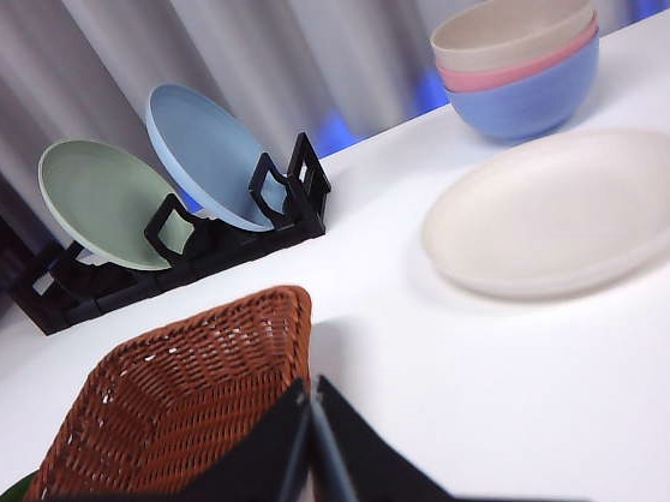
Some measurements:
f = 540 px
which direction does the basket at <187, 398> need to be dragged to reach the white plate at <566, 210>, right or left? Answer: right
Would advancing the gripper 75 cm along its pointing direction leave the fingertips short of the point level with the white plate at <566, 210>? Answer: no
